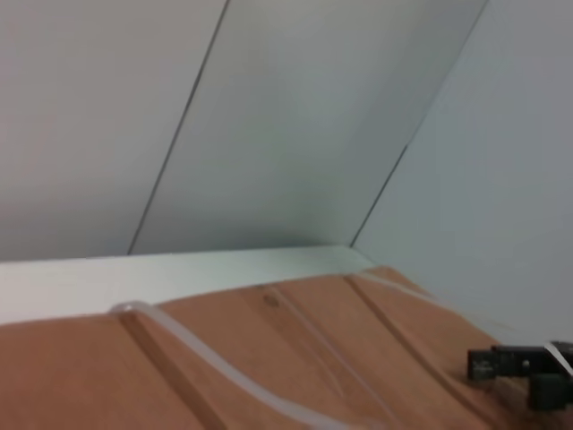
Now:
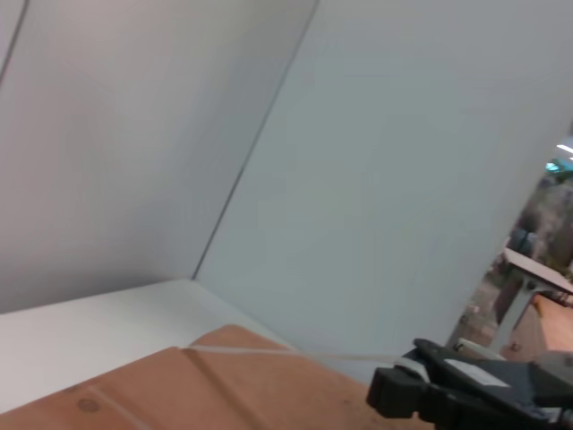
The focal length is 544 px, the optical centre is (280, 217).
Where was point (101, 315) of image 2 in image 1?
[275, 265]
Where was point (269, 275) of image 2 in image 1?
[431, 248]
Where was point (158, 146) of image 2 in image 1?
[336, 114]
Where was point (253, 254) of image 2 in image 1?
[416, 227]
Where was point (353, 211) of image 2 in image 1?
[529, 189]
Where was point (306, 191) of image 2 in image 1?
[479, 166]
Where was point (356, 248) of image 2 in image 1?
[530, 228]
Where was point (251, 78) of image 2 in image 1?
[431, 50]
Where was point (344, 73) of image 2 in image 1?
[532, 45]
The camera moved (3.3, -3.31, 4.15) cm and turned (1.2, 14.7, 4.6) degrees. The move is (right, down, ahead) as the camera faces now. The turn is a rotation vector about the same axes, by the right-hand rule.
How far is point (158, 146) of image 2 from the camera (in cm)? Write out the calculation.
In image 1: (336, 114)
Lens distortion: small
Corrected for the turn = (336, 114) rotated by (-1.2, -14.7, -4.6) degrees = (188, 126)
Parallax in x = 188 - 158 = 30 px
Pixels from centre = 188 - 280 = -92 px
Depth = (focal length × move right - pixels from centre × move ahead) / parallax = (544 × 3.3 - (-92) × 4.15) / 30 = (1795.2 - (-381.8)) / 30 = 2177 / 30 = 72.6 cm
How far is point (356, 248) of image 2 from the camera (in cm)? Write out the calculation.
In image 1: (530, 228)
Lens distortion: small
Corrected for the turn = (530, 228) rotated by (-1.2, -14.7, -4.6) degrees = (376, 225)
Parallax in y = 225 - 248 = -23 px
Pixels from centre = 225 - 217 = 8 px
Depth = (focal length × move down - pixels from centre × move ahead) / parallax = (544 × (-3.31) - 8 × 4.15) / (-23) = (-1800.64 - 33.2) / (-23) = -1833.84 / (-23) = 79.7 cm
